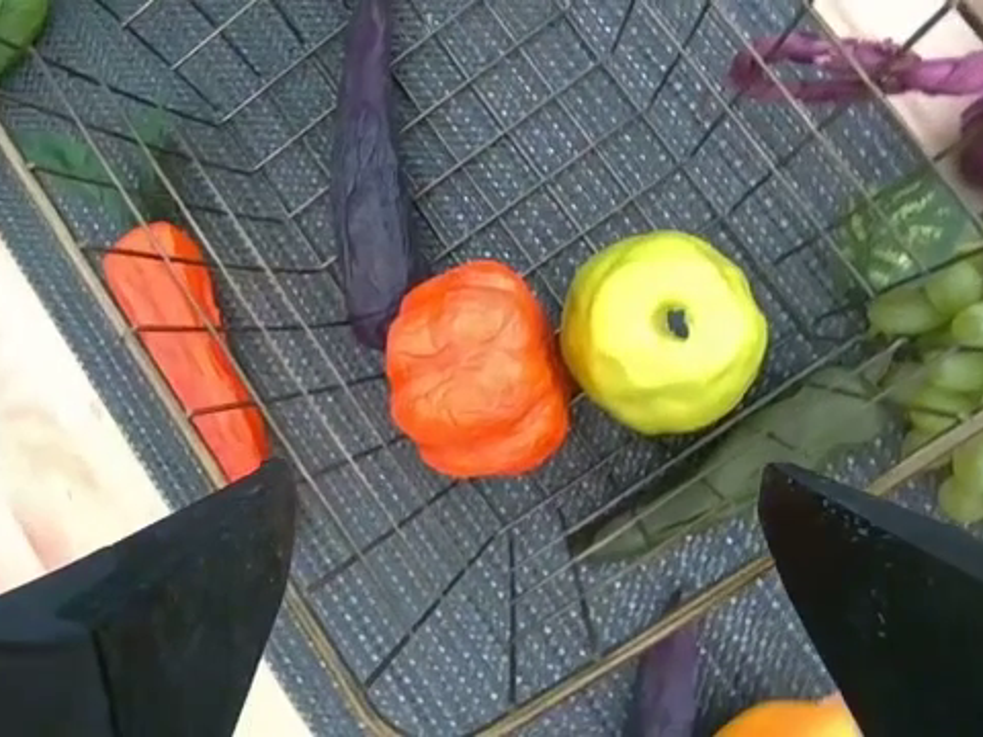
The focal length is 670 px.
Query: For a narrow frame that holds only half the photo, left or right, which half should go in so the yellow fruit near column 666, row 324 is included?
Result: right
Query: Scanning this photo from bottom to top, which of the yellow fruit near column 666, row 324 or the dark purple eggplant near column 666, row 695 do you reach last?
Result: the yellow fruit
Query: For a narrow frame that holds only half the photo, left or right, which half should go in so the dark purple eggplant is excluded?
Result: left
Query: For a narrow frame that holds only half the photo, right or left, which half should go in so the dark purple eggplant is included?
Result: right
